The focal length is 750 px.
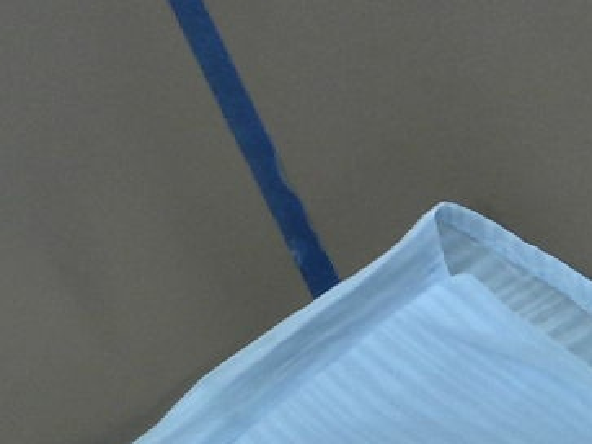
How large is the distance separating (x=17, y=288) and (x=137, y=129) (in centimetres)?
6.6

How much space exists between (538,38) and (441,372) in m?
0.095

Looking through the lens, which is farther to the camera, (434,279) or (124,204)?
(124,204)

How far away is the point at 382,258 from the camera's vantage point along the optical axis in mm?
212

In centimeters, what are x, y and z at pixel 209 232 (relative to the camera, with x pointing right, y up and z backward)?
(-2.6, -0.3, -22.6)

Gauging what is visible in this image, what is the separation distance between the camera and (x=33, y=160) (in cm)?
23.8

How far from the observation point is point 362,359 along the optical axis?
0.717 feet

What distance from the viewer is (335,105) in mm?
212

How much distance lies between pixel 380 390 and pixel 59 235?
0.109 m

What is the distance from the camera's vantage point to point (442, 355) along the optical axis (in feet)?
0.697

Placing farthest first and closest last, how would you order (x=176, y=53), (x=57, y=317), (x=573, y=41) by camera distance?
(x=57, y=317), (x=176, y=53), (x=573, y=41)

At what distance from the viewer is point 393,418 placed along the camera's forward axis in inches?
8.61

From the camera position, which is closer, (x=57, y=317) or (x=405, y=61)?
(x=405, y=61)

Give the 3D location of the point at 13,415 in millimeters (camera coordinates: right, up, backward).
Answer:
(-91, -62, -252)

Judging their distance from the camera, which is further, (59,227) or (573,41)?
(59,227)

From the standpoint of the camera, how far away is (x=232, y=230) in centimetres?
22.4

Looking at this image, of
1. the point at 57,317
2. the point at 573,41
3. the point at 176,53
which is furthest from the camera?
the point at 57,317

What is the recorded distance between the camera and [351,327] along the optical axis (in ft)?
0.715

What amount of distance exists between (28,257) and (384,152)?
118mm

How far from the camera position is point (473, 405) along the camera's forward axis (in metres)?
0.212

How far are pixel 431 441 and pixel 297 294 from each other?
0.056m

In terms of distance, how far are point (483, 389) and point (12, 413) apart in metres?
0.150

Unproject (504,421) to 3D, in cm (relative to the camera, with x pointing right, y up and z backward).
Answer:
(5.8, -5.5, -21.1)
